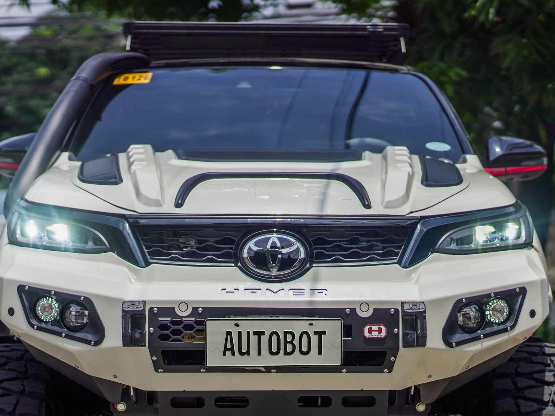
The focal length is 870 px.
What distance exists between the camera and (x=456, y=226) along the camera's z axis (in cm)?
287

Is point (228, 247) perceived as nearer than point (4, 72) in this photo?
Yes

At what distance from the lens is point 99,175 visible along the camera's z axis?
3073mm

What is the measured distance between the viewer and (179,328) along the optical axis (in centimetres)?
264

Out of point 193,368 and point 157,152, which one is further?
point 157,152

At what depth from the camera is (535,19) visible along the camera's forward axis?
587cm

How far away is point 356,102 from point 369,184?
43.6 inches

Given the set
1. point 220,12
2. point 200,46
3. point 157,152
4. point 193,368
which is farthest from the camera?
point 220,12

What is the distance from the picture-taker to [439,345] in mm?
2693

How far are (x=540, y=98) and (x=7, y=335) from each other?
471 cm

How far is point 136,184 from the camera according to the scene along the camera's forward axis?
295 cm

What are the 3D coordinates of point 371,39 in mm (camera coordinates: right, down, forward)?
(517, -923, 4802)

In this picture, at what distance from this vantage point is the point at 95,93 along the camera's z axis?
411 centimetres

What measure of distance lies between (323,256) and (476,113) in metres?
4.69

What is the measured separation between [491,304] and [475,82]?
174 inches

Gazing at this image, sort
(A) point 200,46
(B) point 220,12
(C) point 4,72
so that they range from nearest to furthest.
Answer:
(A) point 200,46 → (B) point 220,12 → (C) point 4,72

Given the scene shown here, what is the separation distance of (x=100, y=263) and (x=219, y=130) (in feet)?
4.11

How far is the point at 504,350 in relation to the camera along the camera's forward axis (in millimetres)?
2857

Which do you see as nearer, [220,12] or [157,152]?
[157,152]

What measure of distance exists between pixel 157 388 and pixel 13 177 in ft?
4.94

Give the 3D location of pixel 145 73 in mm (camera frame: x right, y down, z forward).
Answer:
(-635, -647, 4215)

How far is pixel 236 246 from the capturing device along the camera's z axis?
2.79 m

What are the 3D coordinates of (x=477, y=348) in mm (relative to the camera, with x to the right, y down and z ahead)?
(635, 444, 2748)
